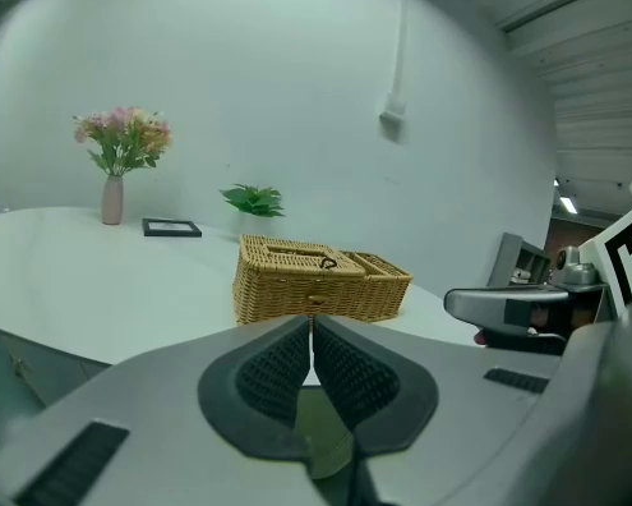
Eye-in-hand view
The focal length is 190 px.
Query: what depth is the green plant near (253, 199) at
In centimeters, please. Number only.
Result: 51.5
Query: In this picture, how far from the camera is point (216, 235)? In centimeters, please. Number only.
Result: 57.2
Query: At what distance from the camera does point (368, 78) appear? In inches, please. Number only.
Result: 22.1
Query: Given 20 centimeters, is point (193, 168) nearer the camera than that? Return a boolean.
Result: false
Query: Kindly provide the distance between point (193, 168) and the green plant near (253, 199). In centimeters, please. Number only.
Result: 28.8
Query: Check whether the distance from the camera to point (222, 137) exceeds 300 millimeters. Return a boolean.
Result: true
